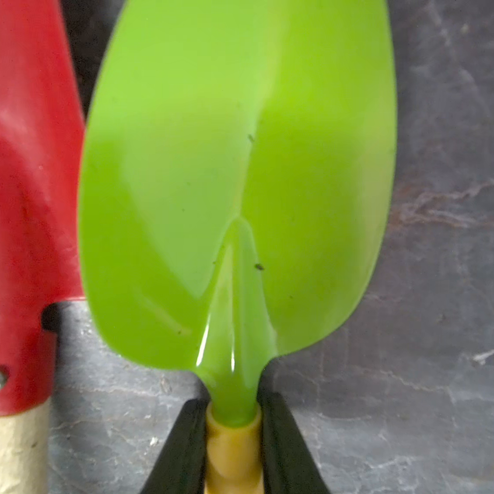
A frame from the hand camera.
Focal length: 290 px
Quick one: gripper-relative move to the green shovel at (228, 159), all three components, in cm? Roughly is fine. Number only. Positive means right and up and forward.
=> [0, 8, 1]
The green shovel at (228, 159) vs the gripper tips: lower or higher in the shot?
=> higher
